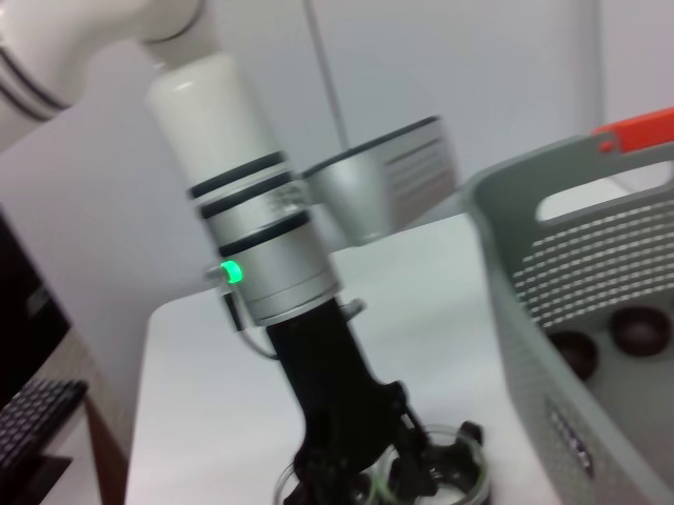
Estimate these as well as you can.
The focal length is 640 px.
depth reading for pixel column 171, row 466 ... 56.2 centimeters
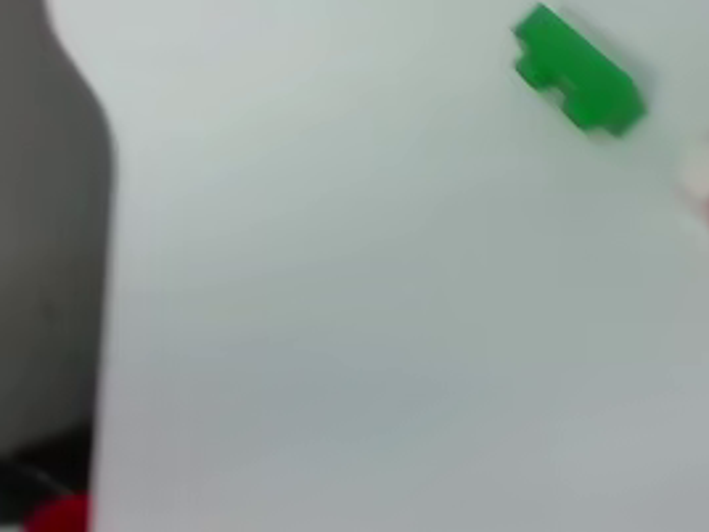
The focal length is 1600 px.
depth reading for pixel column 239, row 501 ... 33.9 centimeters
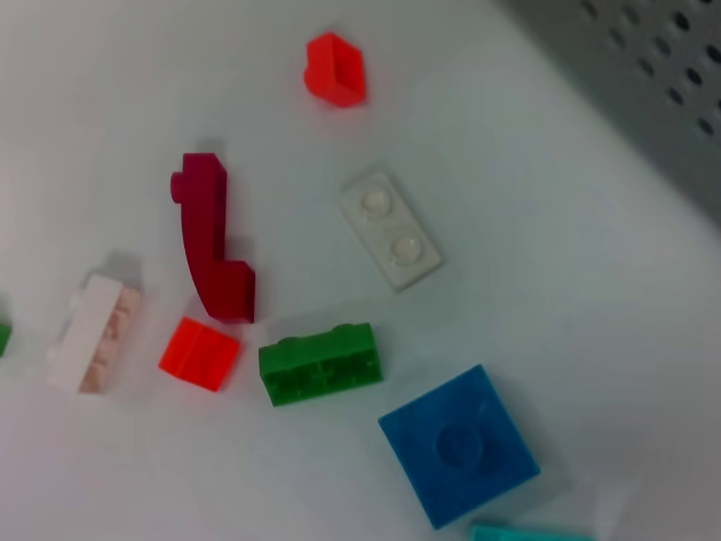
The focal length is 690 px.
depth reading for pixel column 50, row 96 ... 21.7 centimeters
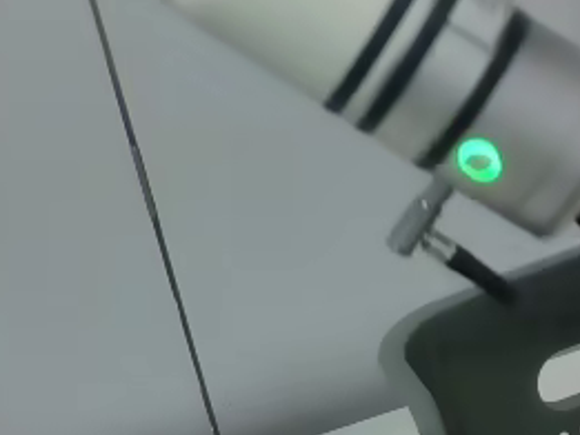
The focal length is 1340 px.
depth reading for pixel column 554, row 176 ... 41.2 centimeters
